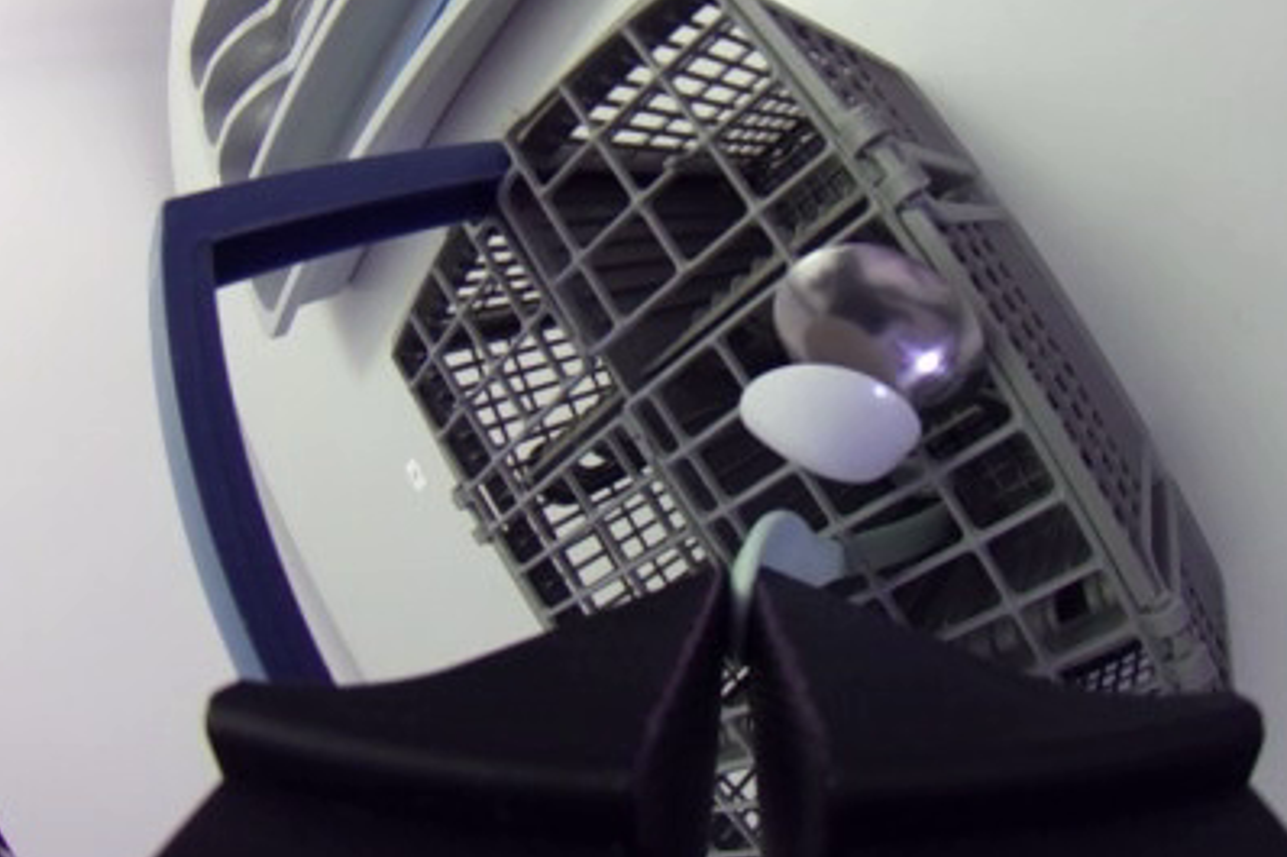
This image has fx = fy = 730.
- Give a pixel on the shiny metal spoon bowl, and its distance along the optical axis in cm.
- column 877, row 305, 10.5 cm
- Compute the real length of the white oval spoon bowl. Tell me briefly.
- In real life, the white oval spoon bowl is about 2.6 cm long.
